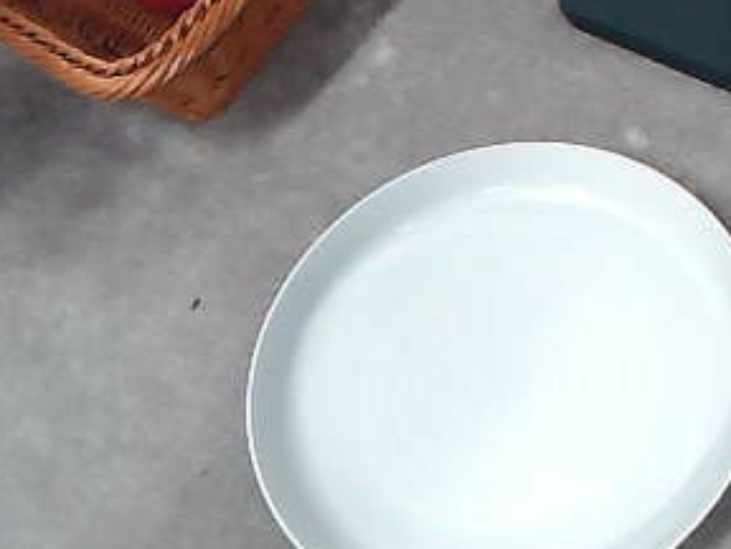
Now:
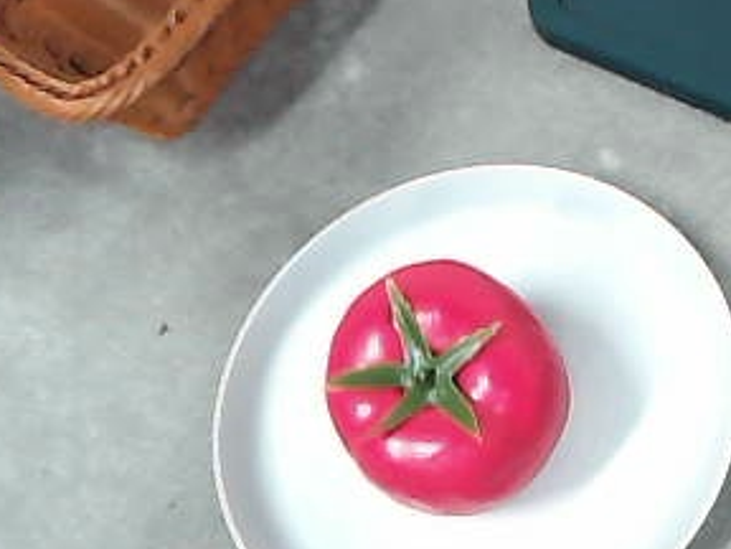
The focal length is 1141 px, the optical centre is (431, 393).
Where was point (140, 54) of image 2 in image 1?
[177, 33]
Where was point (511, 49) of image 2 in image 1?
[539, 31]
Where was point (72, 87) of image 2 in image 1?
[109, 65]
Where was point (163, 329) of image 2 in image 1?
[196, 303]
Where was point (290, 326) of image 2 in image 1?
[321, 299]
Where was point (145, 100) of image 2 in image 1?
[180, 79]
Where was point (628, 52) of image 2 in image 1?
[654, 33]
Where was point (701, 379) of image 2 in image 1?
[726, 350]
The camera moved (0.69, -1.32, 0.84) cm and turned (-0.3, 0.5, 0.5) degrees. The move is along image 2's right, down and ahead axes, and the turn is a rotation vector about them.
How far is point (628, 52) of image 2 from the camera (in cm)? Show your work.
In image 1: (654, 33)
Lens distortion: small
Without the rotation = (654, 33) rotated by (0.3, -0.5, -0.5) degrees = (641, 25)
Disparity in y = 25 − 52 = -27 px
Pixels from centre = 25 − 393 = -368 px
Depth = (focal length × move down − pixels from centre × move ahead) / disparity = (1141 × (-1.32) − (-368) × 0.84) / (-27) = (-1506.12 − (-309.12)) / (-27) = -1197 / (-27) = 44.3 cm
